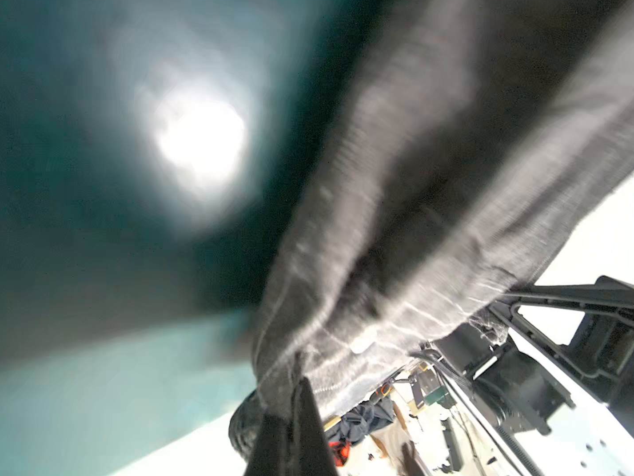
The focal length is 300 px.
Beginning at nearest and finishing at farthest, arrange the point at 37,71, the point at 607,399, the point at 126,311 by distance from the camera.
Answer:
the point at 37,71
the point at 126,311
the point at 607,399

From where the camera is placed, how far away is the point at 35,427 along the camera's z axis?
2.89 inches

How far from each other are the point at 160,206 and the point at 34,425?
0.239 ft

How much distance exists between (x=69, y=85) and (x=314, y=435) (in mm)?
80

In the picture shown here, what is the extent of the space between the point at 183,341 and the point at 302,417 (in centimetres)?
4.0

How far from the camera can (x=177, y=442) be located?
154 mm

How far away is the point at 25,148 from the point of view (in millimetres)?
34

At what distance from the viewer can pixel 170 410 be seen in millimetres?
119

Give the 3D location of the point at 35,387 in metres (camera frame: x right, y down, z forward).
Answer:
(-0.065, 0.032, 0.063)

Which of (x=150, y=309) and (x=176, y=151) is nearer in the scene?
(x=176, y=151)

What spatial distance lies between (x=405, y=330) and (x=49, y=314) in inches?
4.48

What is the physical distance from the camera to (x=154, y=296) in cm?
6.6

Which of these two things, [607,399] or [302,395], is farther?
[607,399]

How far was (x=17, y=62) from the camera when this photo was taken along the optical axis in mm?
28

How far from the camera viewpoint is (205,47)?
3.7cm

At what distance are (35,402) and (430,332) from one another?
138 millimetres

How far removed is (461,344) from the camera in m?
0.438

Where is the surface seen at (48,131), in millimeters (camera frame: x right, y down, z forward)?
(-34, -13, 34)

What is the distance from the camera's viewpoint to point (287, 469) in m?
0.067

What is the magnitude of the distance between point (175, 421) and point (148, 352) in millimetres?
71

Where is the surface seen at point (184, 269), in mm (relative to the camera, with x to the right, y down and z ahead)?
(-31, 7, 66)

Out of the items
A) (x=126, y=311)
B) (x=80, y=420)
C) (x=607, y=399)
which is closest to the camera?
(x=126, y=311)

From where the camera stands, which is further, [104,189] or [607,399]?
[607,399]
